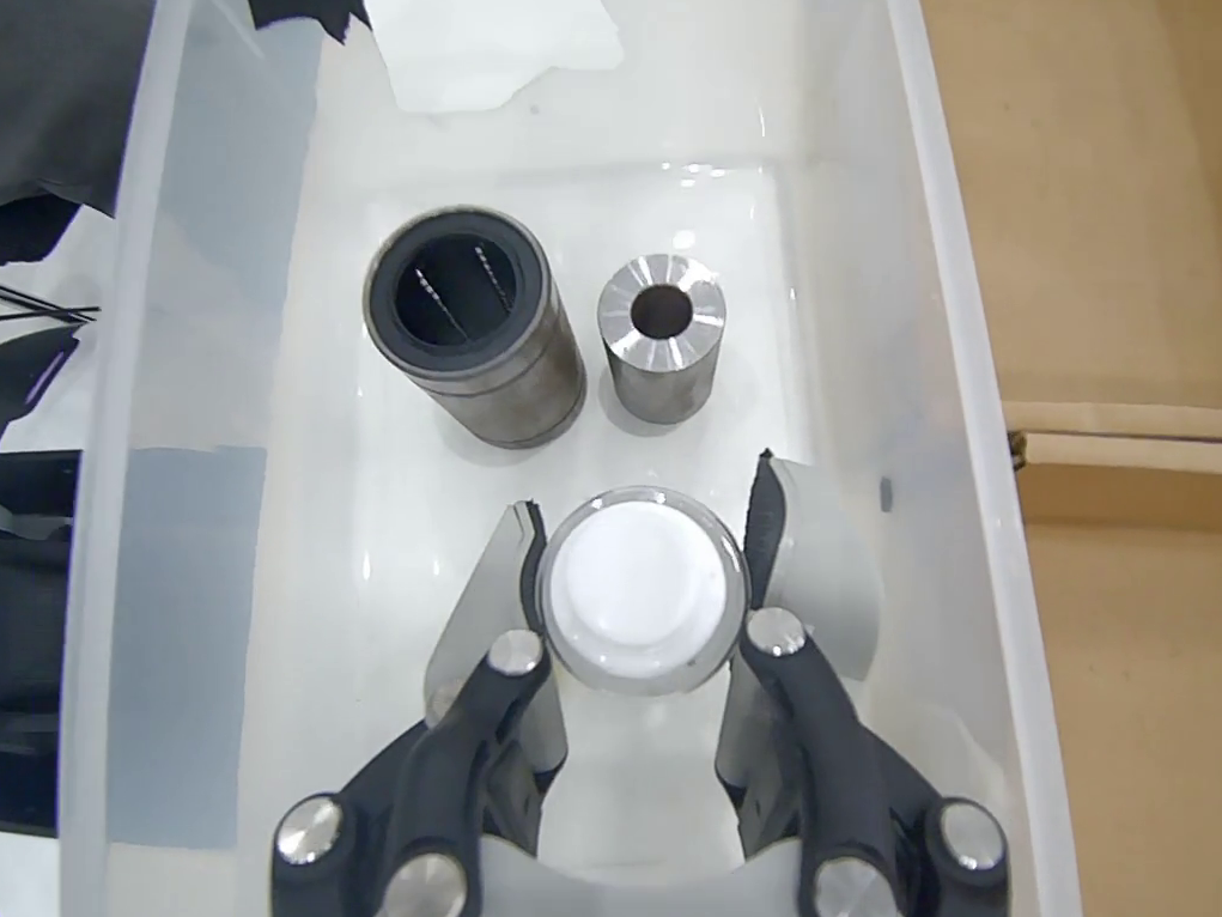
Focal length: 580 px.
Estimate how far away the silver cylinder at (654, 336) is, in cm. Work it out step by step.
Actual size ≈ 3.6 cm
Edges: (599, 326), (718, 349)
Apparent size = √((718 − 599)² + (349 − 326)²) = 121 px
Depth = focal length × actual size ÷ apparent size = 580 × 3.6 ÷ 121 = 17.3 cm
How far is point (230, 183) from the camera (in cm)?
16.6
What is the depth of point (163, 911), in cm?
12.8
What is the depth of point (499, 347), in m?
0.149
